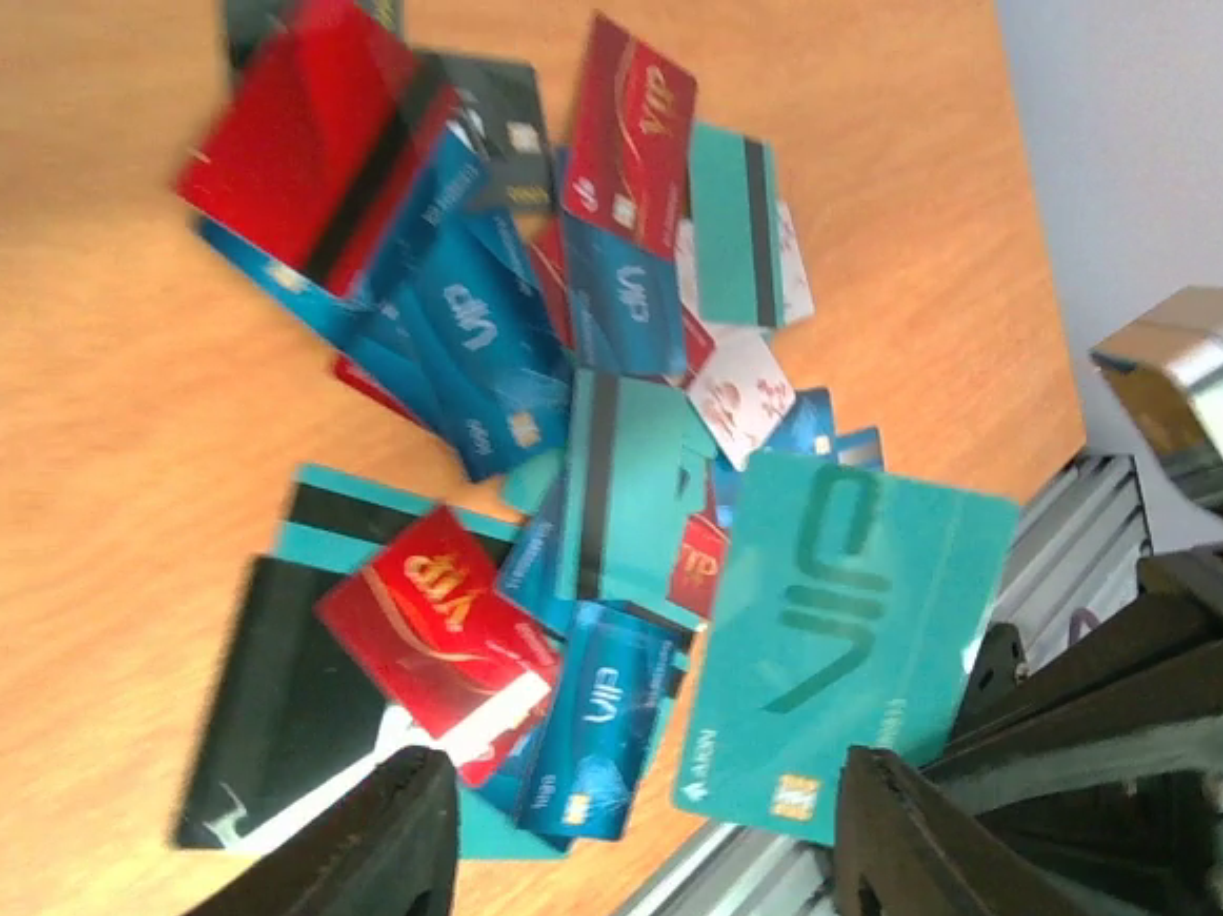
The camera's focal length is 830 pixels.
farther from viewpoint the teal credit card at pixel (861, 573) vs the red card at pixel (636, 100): The red card.
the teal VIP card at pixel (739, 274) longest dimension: 84 mm.
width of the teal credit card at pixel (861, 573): 53 mm.
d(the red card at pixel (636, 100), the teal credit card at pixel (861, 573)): 239 mm.
